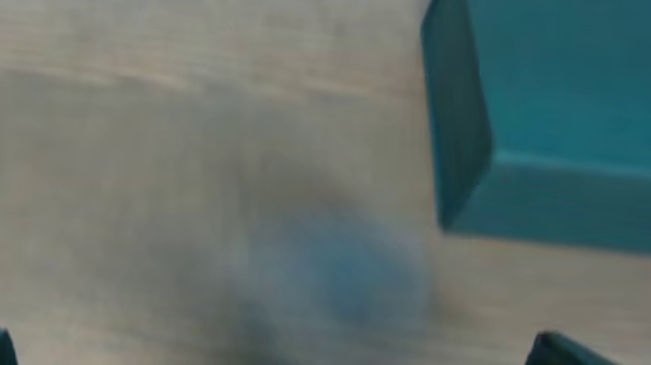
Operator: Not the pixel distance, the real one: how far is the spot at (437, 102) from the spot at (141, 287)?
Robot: My estimate is 0.221 metres.
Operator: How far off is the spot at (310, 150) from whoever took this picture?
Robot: Maybe 0.360 metres.
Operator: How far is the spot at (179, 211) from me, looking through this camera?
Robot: 0.321 metres or so.
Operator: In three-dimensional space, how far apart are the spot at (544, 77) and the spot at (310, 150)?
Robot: It comes to 0.142 metres.
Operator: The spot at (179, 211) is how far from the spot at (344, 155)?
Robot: It's about 0.112 metres.
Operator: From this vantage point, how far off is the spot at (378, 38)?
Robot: It's 0.427 metres away.
